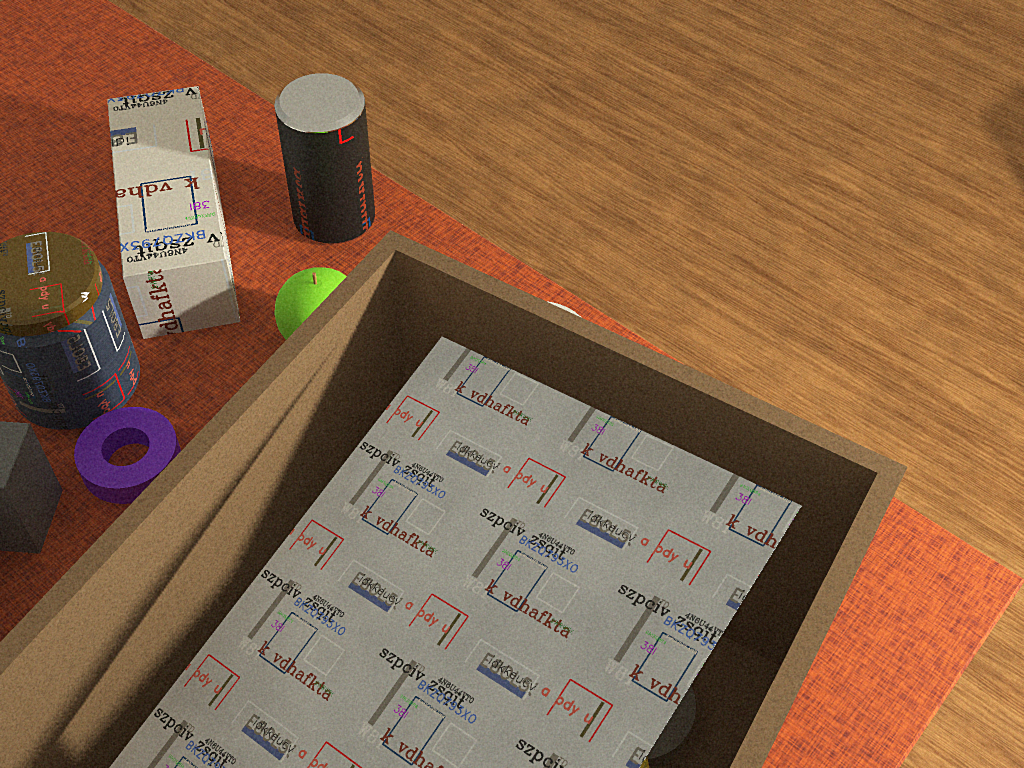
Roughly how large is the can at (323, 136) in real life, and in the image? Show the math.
True span ≈ 13.1 cm
Opposite edges: (316, 74), (337, 243)
Apparent span = sqrt((337 - 316)^2 + (243 - 74)^2) = 170 px
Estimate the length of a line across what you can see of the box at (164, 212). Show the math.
True span ≈ 7.4 cm
Opposite edges: (118, 220), (220, 203)
Apparent span = sqrt((220 - 118)^2 + (220 - 203)^2) = 103 px
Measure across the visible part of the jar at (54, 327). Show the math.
True span ≈ 13.5 cm
Opposite edges: (23, 235), (88, 424)
Apparent span = sqrt((88 - 23)^2 + (424 - 235)^2) = 200 px
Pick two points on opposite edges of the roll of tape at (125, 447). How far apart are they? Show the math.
True span ≈ 6.9 cm
Opposite edges: (87, 486), (159, 414)
Apparent span = sqrt((159 - 87)^2 + (486 - 414)^2) = 102 px
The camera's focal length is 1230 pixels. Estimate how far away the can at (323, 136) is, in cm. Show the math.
Distance = focal length * true span / apparent span = 1230 * 13.1 / 170 = 94.8 cm
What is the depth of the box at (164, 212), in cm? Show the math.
Distance = focal length * true span / apparent span = 1230 * 7.4 / 103 = 88.4 cm
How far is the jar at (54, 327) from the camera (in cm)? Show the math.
Distance = focal length * true span / apparent span = 1230 * 13.5 / 200 = 83.0 cm
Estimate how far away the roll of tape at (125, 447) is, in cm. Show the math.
Distance = focal length * true span / apparent span = 1230 * 6.9 / 102 = 83.2 cm
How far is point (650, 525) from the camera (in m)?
0.55
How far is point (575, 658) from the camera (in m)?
0.53
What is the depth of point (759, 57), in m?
2.36
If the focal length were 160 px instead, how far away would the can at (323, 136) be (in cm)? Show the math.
Distance = focal length * true span / apparent span = 160 * 13.1 / 170 = 12.3 cm
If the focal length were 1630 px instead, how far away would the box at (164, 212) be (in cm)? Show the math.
Distance = focal length * true span / apparent span = 1630 * 7.4 / 103 = 117.1 cm
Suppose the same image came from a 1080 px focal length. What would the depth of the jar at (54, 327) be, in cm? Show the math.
Distance = focal length * true span / apparent span = 1080 * 13.5 / 200 = 72.9 cm
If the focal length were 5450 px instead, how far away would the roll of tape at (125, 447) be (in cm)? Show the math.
Distance = focal length * true span / apparent span = 5450 * 6.9 / 102 = 368.7 cm
